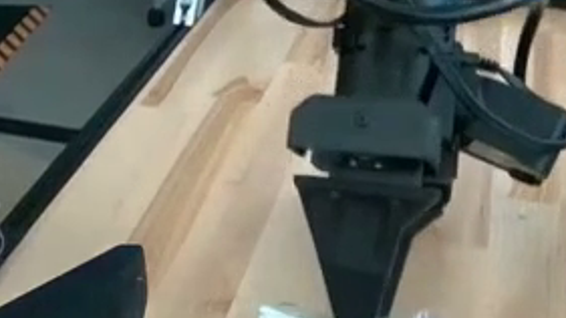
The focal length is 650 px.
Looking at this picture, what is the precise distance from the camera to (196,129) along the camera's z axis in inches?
19.23

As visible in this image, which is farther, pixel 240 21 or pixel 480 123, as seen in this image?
pixel 240 21

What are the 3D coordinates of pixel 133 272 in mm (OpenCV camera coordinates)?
(-23, 17, 102)

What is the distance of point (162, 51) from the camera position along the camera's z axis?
57.9 cm

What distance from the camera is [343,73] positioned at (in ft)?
1.015

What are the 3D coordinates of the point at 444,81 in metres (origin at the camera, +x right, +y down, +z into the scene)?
(0.073, -0.035, 0.294)

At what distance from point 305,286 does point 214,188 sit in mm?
103

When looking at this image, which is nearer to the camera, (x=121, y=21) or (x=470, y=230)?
(x=470, y=230)

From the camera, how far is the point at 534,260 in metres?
0.375

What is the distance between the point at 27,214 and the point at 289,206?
0.544 ft

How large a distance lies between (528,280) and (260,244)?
15.6 cm

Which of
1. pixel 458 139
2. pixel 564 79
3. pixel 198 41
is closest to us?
pixel 458 139

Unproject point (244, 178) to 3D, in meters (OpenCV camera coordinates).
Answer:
(-0.025, 0.013, 0.443)

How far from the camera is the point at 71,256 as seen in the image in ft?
1.296

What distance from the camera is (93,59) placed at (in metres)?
2.285

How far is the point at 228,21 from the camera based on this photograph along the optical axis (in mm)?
618

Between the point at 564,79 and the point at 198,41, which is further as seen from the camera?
the point at 198,41

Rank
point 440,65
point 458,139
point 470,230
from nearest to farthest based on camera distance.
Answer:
1. point 440,65
2. point 458,139
3. point 470,230

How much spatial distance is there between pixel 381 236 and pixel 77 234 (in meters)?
0.218

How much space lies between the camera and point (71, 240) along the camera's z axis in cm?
40.4

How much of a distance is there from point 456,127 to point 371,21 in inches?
2.48

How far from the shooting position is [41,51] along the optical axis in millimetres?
2336

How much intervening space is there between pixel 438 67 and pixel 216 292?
174mm
